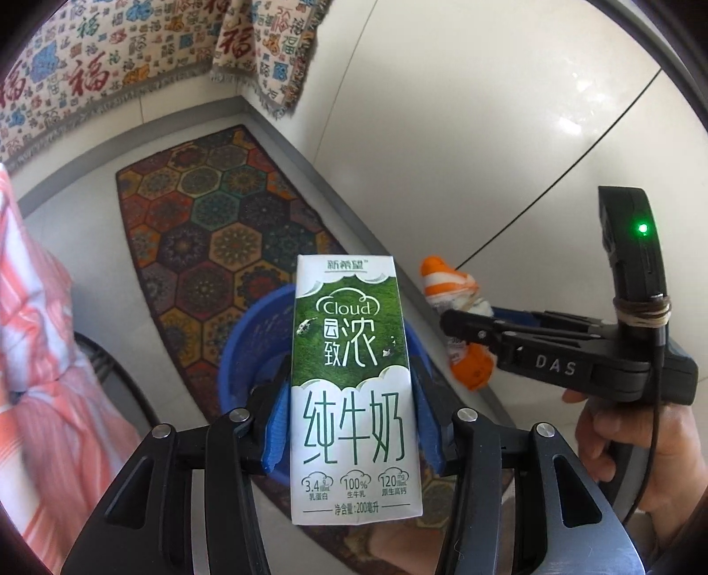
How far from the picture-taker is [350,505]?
0.073m

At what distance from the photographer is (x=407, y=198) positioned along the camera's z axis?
0.445 m

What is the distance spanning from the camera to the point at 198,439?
0.214 feet

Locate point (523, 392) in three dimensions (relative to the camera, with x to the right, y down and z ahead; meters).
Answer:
(0.333, 0.193, 0.424)

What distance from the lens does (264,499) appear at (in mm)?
365

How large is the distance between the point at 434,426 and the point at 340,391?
1.46 inches

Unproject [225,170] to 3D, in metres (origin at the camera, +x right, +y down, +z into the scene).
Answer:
(-0.340, -0.330, 0.632)

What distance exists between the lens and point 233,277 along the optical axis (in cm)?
52.7

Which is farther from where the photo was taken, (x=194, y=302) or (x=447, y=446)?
(x=194, y=302)

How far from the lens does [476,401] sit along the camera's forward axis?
1.802ft

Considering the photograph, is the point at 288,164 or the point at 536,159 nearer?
the point at 536,159

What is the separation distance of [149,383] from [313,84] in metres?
0.675

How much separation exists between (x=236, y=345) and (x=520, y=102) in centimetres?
43.2

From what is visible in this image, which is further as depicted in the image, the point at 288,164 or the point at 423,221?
the point at 288,164

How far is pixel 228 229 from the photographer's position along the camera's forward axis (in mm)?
568

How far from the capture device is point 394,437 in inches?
3.41

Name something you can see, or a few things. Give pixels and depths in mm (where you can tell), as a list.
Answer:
- patterned hanging cloth (132, 57)
- blue trash basket (248, 345)
- wrapper (451, 286): 177 mm

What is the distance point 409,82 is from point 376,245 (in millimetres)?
354
